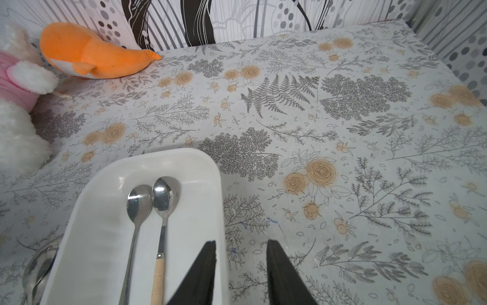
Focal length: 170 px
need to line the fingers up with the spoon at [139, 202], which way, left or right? left
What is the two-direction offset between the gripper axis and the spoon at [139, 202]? left: 135mm; down: 67mm
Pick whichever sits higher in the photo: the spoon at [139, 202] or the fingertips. the spoon at [139, 202]
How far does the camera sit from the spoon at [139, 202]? 224mm
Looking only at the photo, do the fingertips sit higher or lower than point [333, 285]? higher
